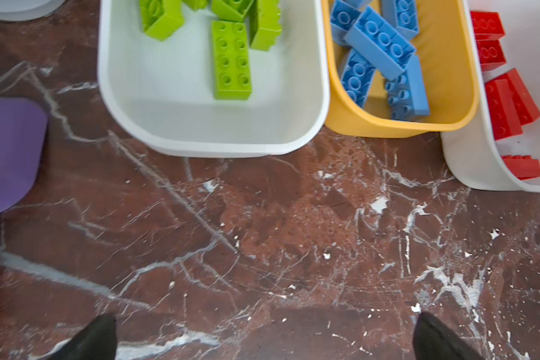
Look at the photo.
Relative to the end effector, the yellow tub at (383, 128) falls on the right.
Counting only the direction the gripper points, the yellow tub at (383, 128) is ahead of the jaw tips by 18 cm.
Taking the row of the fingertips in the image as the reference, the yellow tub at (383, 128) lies above it.
